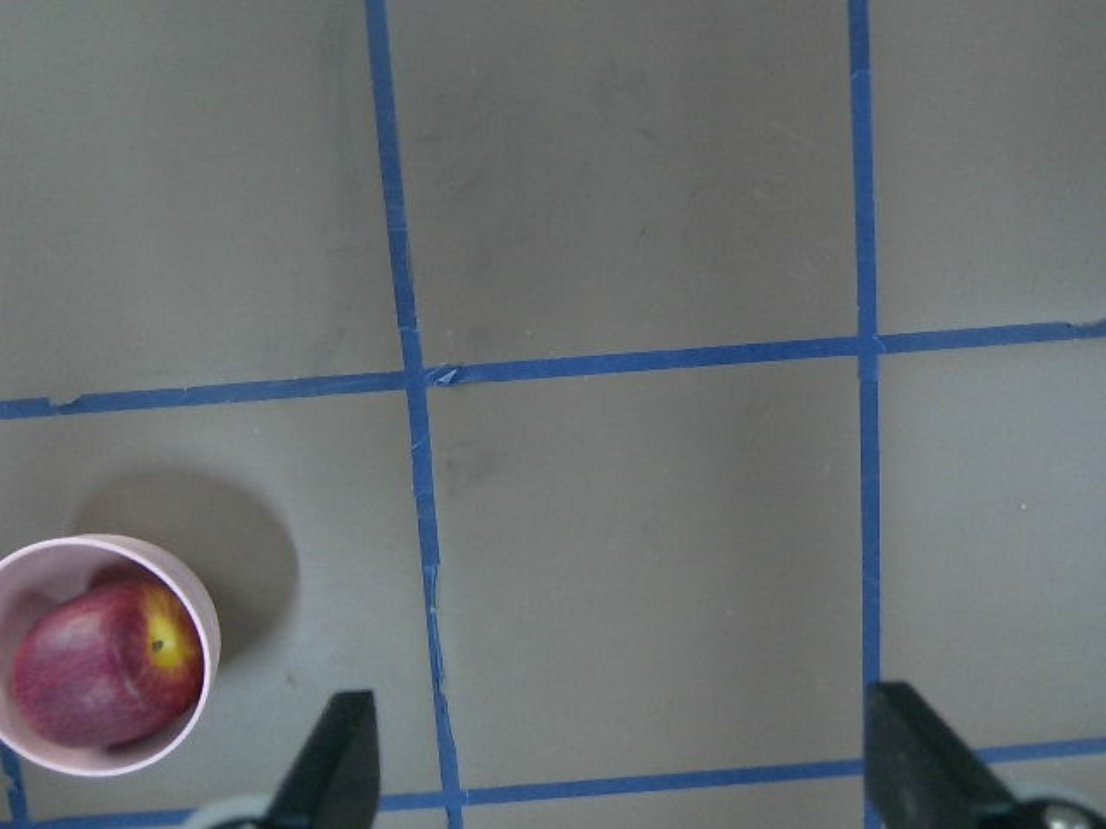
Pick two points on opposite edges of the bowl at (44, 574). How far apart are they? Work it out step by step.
True span ≈ 11.8 cm
Edges: (110, 536), (110, 774)
Span in the image = 774 − 536 = 238 px
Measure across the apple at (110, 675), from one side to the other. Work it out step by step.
True span ≈ 7.1 cm
Edges: (72, 599), (141, 737)
Span in the image = √((141 − 72)² + (737 − 599)²) = 154 px
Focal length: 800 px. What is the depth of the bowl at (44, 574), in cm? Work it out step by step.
Distance = focal length × true span ÷ span in the image = 800 × 11.8 ÷ 238 = 39.7 cm
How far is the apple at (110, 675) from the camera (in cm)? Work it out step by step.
Distance = focal length × true span ÷ span in the image = 800 × 7.1 ÷ 154 = 36.9 cm
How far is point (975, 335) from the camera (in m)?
0.41
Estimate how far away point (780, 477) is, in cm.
42.1
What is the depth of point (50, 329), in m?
0.41
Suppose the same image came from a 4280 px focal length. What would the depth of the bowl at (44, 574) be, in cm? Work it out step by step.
Distance = focal length × true span ÷ span in the image = 4280 × 11.8 ÷ 238 = 212.2 cm
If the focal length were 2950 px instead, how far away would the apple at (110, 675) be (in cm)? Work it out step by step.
Distance = focal length × true span ÷ span in the image = 2950 × 7.1 ÷ 154 = 136.0 cm
